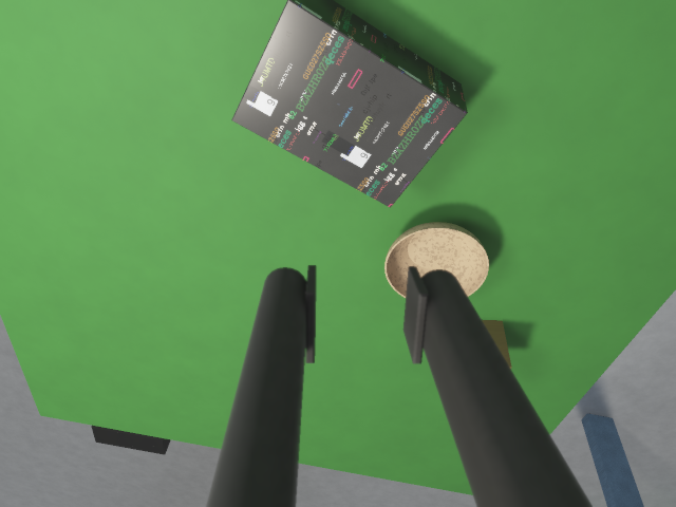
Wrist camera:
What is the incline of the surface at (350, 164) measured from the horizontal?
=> 0°.
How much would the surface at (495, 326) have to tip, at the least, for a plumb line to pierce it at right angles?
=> 90°.
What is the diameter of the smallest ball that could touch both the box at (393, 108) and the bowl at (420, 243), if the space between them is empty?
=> 5 cm.
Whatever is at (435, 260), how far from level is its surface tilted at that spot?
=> 0°.
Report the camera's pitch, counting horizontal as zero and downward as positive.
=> 50°.
